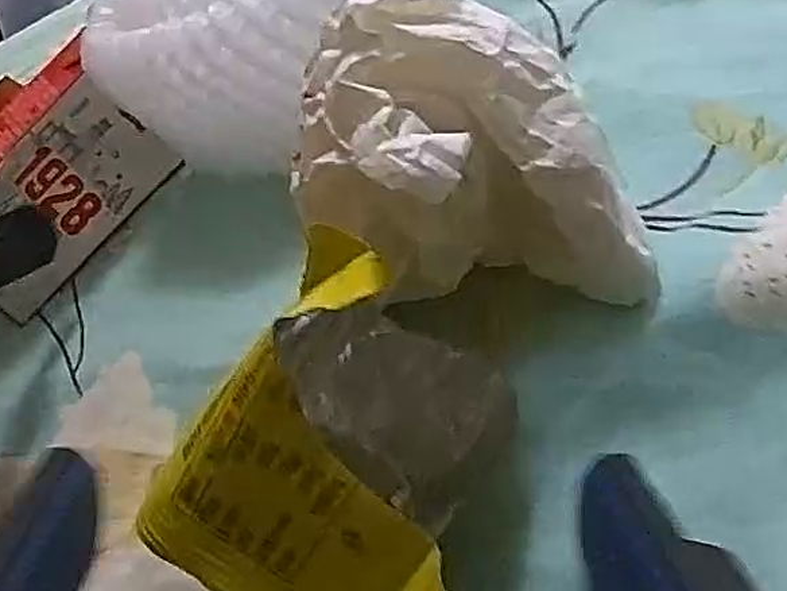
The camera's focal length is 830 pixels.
Hey, how wide's the white tissue at (453,142)? Answer: 51 mm
If I'm looking through this camera, how far away is the white tissue at (453,142)? Answer: 120 mm
Depth estimate for the yellow snack bag at (251,508), please. Answer: 105 mm
